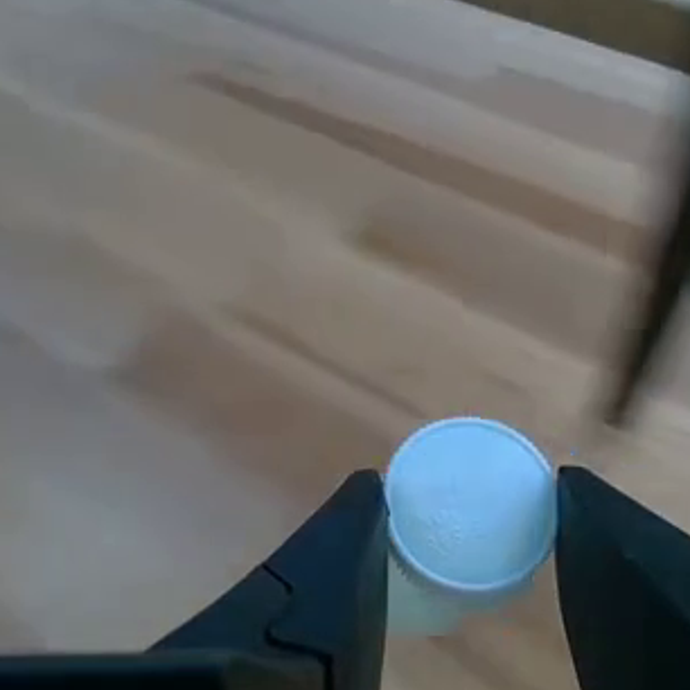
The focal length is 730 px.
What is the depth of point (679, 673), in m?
0.063
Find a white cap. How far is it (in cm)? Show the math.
Position in the image: (467, 476)
Endpoints: (467, 417), (475, 607)
Size in the image = √((475 − 467)² + (607 − 417)²) = 190 px
Physical size ≈ 2.7 cm
Distance from the camera = focal length × physical size ÷ size in the image = 730 × 2.7 ÷ 190 = 10.4 cm
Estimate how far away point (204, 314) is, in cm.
27.2
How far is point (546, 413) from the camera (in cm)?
24.1
